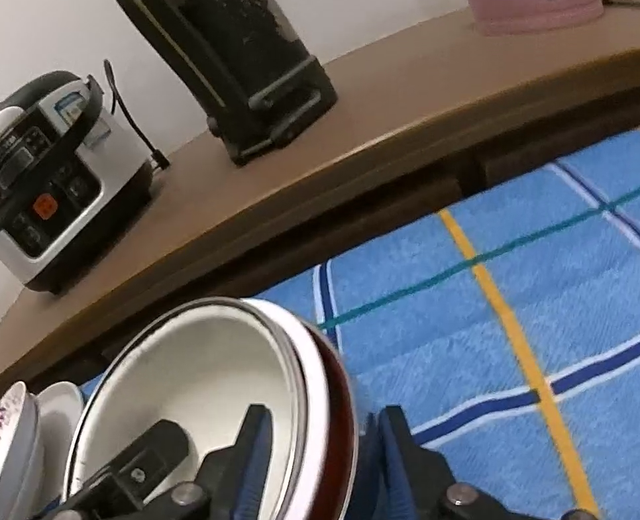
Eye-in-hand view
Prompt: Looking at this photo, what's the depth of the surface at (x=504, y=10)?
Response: 295 mm

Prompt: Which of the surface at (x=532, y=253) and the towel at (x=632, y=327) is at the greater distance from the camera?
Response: the surface at (x=532, y=253)

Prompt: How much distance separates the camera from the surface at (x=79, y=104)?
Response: 342 mm

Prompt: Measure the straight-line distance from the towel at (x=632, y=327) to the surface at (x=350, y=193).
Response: 178 mm

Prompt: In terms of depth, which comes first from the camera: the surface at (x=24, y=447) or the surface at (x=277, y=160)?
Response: the surface at (x=24, y=447)

